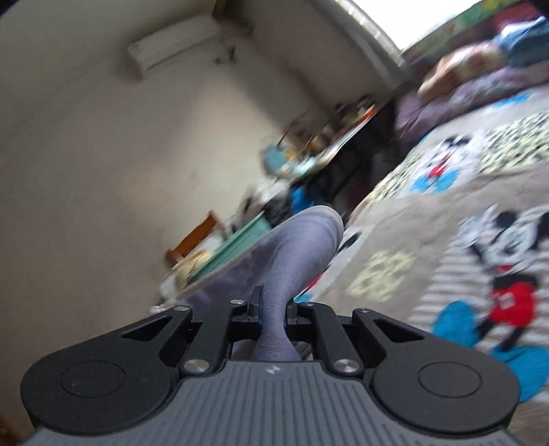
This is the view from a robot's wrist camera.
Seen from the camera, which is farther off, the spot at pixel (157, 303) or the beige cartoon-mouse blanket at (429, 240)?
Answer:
The spot at pixel (157, 303).
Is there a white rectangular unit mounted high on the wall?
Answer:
Yes, there is.
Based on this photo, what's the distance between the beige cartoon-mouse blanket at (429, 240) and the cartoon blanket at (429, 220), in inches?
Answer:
Roughly 3.3in.
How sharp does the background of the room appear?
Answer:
Blurry and out of focus.
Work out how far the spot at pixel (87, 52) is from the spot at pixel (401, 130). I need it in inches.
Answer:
Roughly 90.2in.
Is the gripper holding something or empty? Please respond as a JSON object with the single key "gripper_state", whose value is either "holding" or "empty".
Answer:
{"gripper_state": "holding"}
